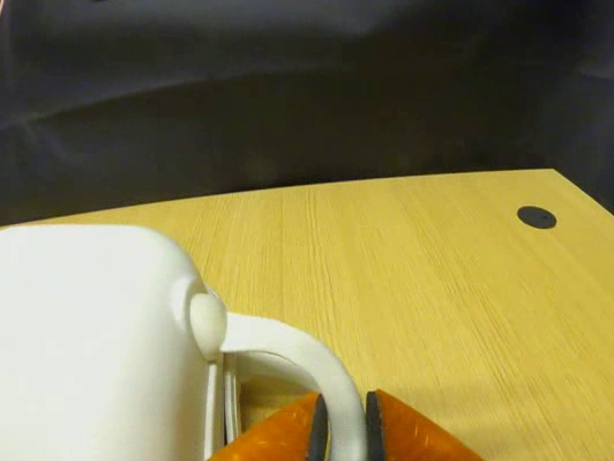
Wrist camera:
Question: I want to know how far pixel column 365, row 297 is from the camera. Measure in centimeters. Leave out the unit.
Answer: 29.9

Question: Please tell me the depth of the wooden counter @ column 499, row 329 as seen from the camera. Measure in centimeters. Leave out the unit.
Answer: 25.0

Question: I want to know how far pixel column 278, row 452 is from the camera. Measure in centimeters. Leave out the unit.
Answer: 9.7

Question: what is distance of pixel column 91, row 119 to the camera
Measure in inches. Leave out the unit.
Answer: 15.2

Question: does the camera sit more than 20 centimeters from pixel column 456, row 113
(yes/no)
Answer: Yes

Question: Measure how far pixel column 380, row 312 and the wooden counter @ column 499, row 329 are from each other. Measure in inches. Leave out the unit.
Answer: 3.9

